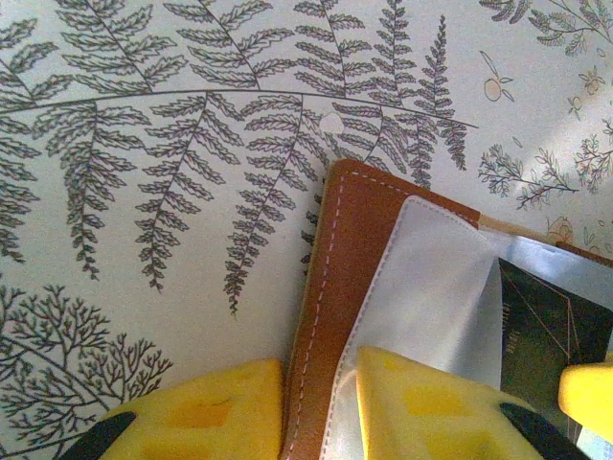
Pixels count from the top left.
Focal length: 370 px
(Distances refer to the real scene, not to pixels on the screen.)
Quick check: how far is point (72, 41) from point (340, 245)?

7.3cm

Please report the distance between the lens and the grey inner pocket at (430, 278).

11.0cm

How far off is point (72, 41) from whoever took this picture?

7.4cm

